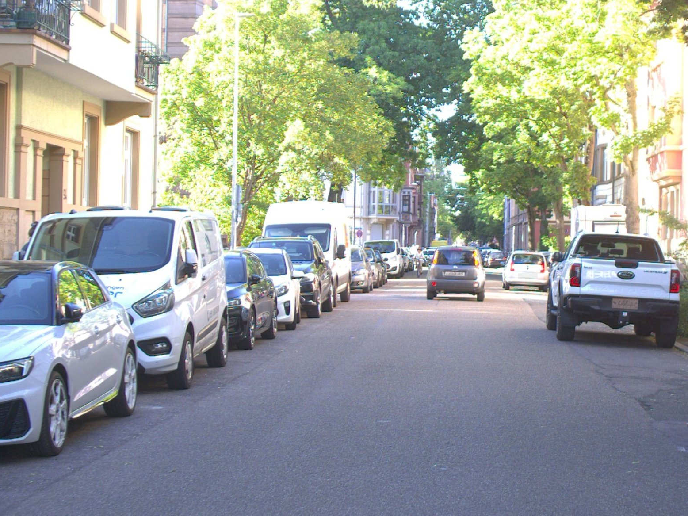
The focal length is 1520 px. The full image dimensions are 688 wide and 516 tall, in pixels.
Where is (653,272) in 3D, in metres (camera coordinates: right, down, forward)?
(4.90, 0.23, 23.93)

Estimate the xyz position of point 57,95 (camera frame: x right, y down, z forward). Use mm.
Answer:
(-5008, -2828, 26572)

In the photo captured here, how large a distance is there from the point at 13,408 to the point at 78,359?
3.27ft

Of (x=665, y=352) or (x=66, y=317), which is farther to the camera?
(x=665, y=352)

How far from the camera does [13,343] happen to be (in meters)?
10.9

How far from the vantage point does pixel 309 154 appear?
52.3 meters

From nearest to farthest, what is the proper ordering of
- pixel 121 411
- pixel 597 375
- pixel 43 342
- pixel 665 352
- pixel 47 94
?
pixel 43 342, pixel 121 411, pixel 597 375, pixel 665 352, pixel 47 94

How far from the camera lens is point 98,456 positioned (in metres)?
11.3

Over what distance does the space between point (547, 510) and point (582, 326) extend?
16.1 meters

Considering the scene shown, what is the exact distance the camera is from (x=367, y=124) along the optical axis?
2184 inches

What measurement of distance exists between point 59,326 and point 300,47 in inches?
1711

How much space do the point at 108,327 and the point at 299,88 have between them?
1624 inches

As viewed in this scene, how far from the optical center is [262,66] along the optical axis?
53.5m

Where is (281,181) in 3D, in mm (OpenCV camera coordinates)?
(-2375, -2900, 57994)

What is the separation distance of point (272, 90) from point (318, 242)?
23.5m

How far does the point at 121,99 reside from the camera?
103 feet

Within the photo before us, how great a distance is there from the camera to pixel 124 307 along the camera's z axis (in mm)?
13545

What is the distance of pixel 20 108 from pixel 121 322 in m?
12.6

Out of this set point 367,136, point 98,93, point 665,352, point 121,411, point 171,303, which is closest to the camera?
point 121,411

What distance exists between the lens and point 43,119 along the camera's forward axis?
1017 inches

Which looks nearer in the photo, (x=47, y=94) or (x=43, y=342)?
(x=43, y=342)

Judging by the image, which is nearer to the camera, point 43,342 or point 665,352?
point 43,342

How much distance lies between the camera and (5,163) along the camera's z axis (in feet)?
81.4
